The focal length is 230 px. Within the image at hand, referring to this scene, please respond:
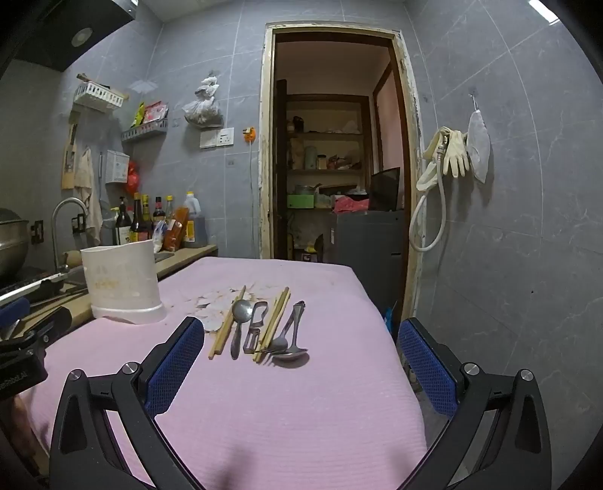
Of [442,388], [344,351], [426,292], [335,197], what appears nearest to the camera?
[442,388]

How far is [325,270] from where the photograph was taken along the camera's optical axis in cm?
61.4

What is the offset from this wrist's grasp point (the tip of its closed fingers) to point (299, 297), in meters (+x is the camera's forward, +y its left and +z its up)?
(0.301, 0.001, -0.050)

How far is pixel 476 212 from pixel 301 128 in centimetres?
191.3

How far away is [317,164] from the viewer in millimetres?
2186

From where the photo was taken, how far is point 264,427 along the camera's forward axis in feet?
0.490

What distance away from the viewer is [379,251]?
1.394 m

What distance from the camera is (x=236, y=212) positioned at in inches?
39.88

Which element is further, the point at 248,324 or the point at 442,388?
the point at 248,324

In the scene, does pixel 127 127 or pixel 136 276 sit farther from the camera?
pixel 127 127

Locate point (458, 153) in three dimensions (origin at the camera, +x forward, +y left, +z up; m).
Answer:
(0.654, -0.589, 0.363)

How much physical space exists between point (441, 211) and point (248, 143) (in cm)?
93.0

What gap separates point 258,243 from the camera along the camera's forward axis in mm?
1037

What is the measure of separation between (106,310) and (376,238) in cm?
137.3

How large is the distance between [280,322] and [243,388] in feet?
0.491

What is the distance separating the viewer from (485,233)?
2.036 feet

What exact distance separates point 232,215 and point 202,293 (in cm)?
62.9

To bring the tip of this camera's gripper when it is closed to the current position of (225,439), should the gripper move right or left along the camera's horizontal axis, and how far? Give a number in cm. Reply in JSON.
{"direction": "left", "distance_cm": 5.9}

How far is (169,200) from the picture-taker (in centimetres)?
98.3

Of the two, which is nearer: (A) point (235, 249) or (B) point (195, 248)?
(B) point (195, 248)

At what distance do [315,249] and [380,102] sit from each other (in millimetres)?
1515

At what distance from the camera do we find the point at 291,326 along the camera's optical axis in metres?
0.323

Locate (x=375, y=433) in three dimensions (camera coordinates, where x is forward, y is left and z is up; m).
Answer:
(0.137, -0.062, -0.147)

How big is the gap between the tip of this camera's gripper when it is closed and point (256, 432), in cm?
11.6

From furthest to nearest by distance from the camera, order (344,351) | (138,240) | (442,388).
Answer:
(138,240)
(344,351)
(442,388)

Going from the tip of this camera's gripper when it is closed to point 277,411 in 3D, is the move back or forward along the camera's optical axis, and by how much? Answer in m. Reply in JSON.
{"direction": "forward", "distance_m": 0.040}

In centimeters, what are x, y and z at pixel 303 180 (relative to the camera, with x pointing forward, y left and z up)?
(222.1, -4.1, 70.3)
